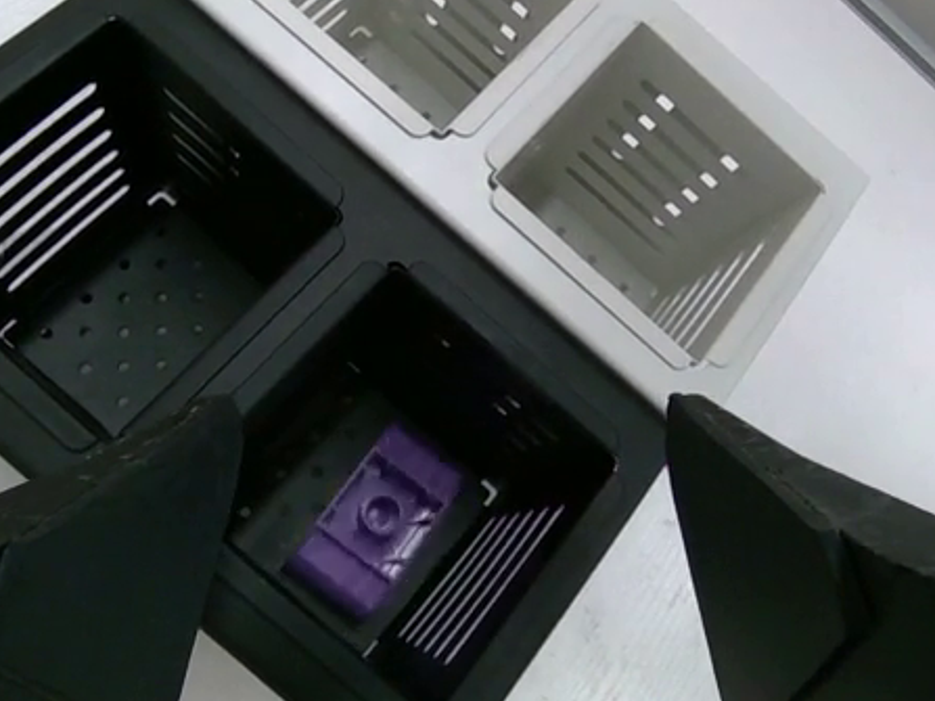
If you covered the half of the photo that doesn't show the part of the black container at column 111, row 229, which half would stay visible, right or left? -> left
Does the black container at column 111, row 229 come before or after the image centre in a right-to-left scan? -> after
